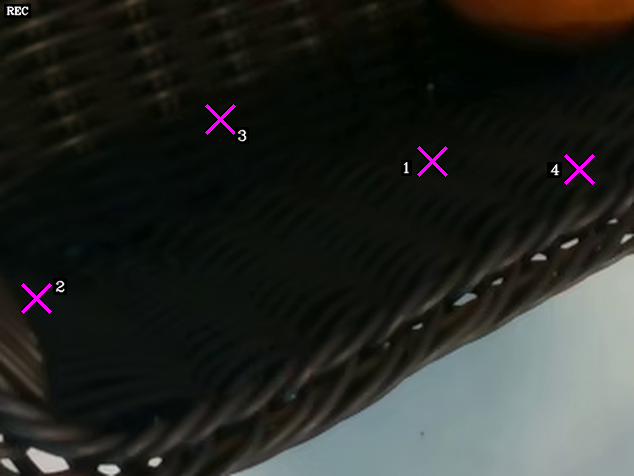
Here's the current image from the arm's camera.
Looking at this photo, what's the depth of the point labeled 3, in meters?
0.213m.
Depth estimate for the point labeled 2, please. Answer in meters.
0.191m.
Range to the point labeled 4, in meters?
0.186m.
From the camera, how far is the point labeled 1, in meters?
0.208m.
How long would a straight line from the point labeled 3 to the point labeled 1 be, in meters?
0.045m.
